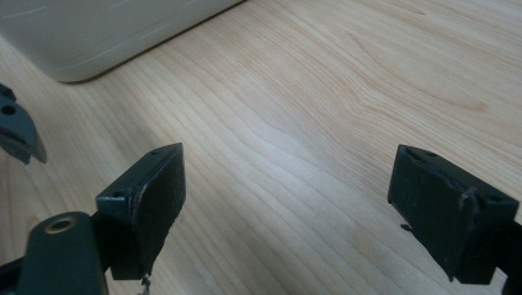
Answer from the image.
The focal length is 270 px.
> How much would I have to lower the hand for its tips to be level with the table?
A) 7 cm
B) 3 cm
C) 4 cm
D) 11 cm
B)
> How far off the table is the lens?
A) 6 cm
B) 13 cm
B)
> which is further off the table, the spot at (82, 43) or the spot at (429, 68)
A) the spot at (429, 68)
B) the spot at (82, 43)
B)
